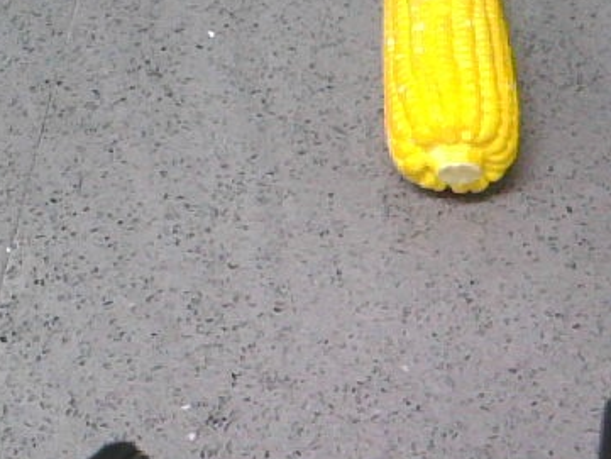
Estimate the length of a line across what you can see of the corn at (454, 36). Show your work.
Physical span ≈ 4.9 cm
Opposite edges: (383, 39), (507, 34)
Apparent span = √((507 - 383)² + (39 - 34)²) = 124 px
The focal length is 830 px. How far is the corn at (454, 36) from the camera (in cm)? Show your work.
Distance = focal length × physical span / apparent span = 830 × 4.9 / 124 = 32.8 cm
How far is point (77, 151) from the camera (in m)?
0.34
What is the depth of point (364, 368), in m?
0.30
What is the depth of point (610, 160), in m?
0.35
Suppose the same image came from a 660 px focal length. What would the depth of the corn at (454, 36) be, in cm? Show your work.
Distance = focal length × physical span / apparent span = 660 × 4.9 / 124 = 26.1 cm
